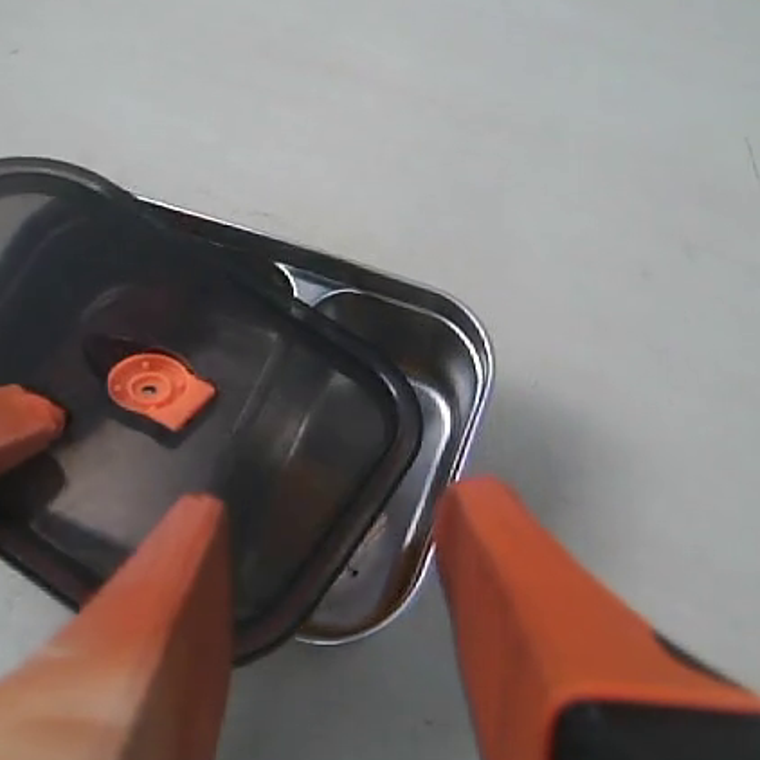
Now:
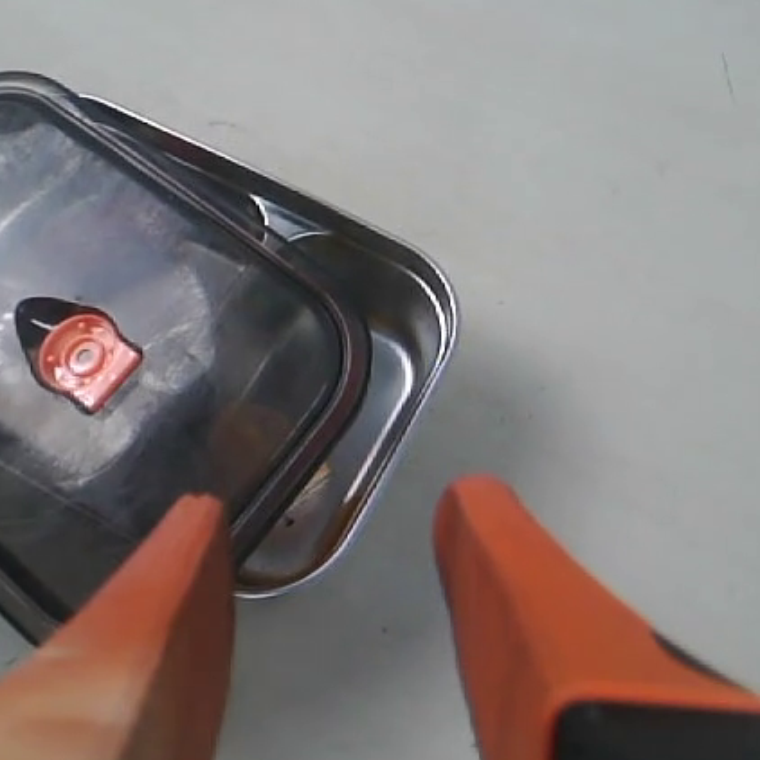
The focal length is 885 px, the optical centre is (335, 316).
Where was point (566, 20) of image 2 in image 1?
[587, 110]
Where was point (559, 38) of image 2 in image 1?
[581, 127]
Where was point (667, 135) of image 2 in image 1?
[691, 219]
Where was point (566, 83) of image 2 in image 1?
[589, 170]
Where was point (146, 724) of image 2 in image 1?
on the gripper
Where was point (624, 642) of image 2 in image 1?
on the gripper
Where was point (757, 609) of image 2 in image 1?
out of view
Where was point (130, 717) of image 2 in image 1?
on the gripper
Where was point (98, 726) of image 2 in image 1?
on the gripper
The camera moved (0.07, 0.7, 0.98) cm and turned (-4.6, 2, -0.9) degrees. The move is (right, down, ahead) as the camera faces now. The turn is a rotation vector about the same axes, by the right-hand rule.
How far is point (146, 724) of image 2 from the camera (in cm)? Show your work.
Same point in image 1: it moves with the camera, so can't triangulate
Estimated depth: about 7.2 cm
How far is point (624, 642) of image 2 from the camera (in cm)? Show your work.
Same point in image 1: it moves with the camera, so can't triangulate
Estimated depth: about 7.9 cm
